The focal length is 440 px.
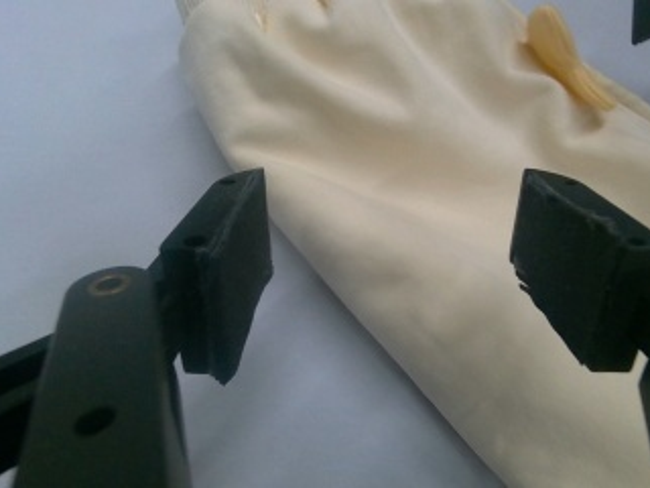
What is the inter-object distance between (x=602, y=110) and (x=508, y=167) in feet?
0.151

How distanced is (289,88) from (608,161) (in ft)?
0.387

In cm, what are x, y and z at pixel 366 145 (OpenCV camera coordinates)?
(1.3, -3.1, 13.9)

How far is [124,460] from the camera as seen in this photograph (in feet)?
0.156

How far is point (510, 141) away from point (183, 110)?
125 mm

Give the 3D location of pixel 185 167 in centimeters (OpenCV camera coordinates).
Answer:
(-5.0, -2.8, 16.4)

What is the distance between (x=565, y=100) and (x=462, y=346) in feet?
0.331

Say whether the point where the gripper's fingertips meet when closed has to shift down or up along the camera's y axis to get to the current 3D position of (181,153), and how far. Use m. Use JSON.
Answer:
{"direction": "up", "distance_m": 0.029}

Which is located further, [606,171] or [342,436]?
[606,171]

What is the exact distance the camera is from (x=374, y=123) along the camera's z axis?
13.9 cm

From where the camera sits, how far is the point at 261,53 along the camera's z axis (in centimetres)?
13.0

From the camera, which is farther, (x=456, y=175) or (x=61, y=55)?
(x=61, y=55)

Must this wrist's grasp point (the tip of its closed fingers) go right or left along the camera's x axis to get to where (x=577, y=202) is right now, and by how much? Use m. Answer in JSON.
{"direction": "right", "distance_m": 0.036}

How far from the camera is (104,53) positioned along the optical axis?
7.22 inches

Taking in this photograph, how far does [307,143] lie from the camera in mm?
134

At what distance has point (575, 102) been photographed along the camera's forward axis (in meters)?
0.158

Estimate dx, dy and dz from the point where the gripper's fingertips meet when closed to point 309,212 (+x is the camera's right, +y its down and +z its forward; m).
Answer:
(-0.018, -0.004, 0.016)

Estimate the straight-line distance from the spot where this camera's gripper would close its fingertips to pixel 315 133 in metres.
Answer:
0.044

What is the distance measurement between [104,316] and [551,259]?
8.4 centimetres

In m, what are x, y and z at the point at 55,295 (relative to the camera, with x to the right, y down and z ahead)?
(-0.078, 0.015, 0.135)

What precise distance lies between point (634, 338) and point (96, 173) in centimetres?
16.2

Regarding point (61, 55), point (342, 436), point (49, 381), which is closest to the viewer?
point (49, 381)

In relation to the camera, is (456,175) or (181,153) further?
(181,153)

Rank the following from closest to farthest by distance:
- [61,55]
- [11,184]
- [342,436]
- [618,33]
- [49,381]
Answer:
[49,381], [342,436], [11,184], [61,55], [618,33]

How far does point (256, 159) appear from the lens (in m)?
0.129

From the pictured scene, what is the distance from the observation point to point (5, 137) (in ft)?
0.518

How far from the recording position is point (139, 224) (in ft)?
0.494
